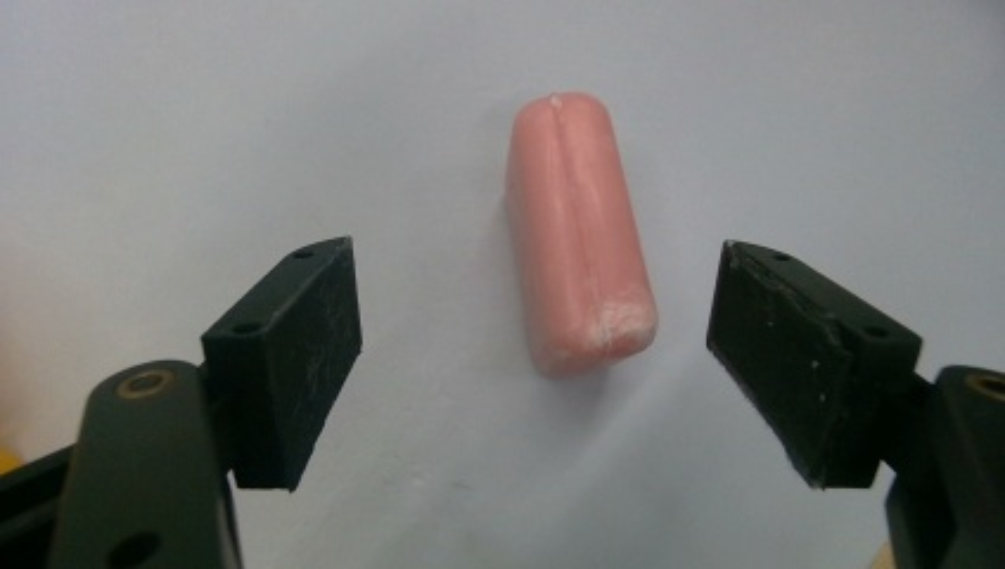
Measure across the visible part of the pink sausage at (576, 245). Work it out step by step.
Real size ≈ 7.9 cm
Endpoints: (547, 97), (601, 369)
Size in pixels = √((601 - 547)² + (369 - 97)²) = 277 px
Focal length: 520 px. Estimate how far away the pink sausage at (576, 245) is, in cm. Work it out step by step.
Distance = focal length · real size / size in pixels = 520 · 7.9 / 277 = 14.8 cm
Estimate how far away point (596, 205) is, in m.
0.14
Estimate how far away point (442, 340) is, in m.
0.18
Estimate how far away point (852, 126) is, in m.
0.21
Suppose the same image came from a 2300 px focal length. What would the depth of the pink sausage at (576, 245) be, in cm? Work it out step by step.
Distance = focal length · real size / size in pixels = 2300 · 7.9 / 277 = 65.6 cm
